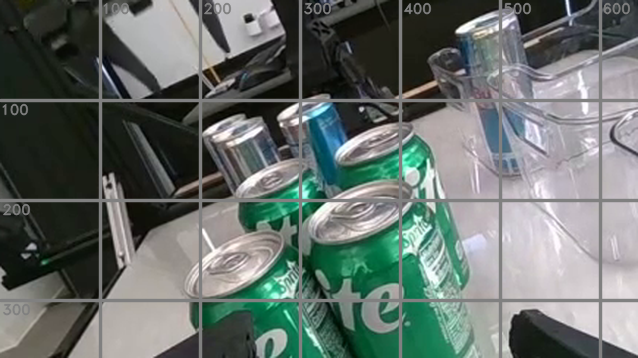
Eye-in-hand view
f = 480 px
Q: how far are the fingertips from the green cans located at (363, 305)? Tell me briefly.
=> I estimate 11.0 cm.
